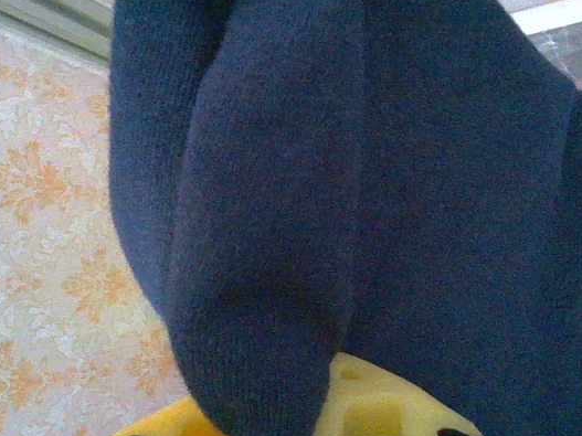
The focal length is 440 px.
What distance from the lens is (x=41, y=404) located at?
0.31 m

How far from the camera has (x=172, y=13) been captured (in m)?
0.06

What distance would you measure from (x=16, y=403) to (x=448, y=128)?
0.33 meters

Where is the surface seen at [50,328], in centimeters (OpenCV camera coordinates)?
(-17.6, 8.1, 31.4)

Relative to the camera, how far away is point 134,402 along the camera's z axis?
36.5 cm

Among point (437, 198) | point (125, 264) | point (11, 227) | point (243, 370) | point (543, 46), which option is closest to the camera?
point (243, 370)

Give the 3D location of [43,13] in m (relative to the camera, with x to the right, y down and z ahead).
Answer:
(-0.169, -0.139, 0.292)

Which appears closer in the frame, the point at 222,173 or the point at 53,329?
the point at 222,173

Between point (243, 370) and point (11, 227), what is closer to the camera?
point (243, 370)

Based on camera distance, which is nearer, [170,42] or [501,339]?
[170,42]

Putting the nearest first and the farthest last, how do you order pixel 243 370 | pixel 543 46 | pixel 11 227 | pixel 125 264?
pixel 243 370, pixel 543 46, pixel 11 227, pixel 125 264

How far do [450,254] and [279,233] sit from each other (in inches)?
2.74

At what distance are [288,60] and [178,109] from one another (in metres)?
0.02

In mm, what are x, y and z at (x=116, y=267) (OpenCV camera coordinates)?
(-144, 41, 356)

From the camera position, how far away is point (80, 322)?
13.04 inches

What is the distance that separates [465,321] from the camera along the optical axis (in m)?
0.12

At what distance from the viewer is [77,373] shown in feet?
1.08

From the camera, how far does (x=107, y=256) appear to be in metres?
0.35

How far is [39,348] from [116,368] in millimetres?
67

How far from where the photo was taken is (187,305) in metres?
0.06

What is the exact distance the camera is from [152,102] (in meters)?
0.07

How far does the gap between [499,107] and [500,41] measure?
18mm
